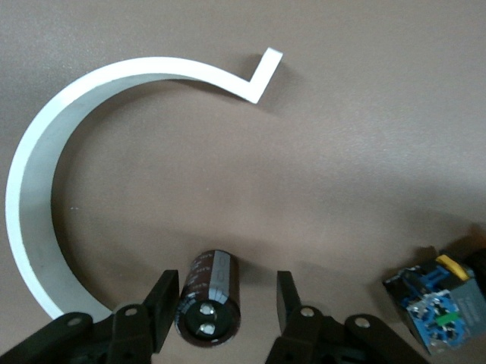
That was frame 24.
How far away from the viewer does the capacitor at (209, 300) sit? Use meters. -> Approximately 0.119 m.
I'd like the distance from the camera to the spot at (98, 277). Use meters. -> Approximately 0.168 m.
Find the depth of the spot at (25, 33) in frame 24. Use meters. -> Approximately 0.146 m.
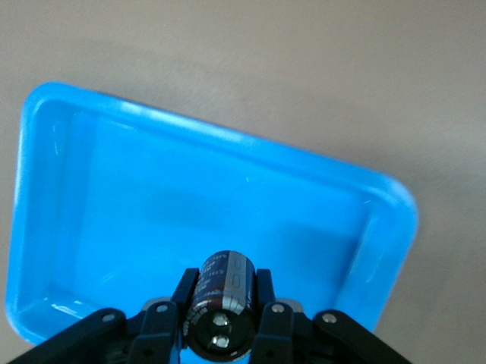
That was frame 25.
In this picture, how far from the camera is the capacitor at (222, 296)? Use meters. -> Approximately 0.120 m.
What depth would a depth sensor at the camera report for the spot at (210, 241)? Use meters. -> Approximately 0.270 m.
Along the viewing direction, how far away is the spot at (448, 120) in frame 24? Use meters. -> Approximately 0.160 m.
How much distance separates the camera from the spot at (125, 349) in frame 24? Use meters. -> Approximately 0.086 m.
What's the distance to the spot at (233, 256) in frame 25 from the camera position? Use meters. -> Approximately 0.157 m.
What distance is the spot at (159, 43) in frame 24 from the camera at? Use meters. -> Approximately 0.149 m.
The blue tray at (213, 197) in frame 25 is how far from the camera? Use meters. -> Approximately 0.262 m.
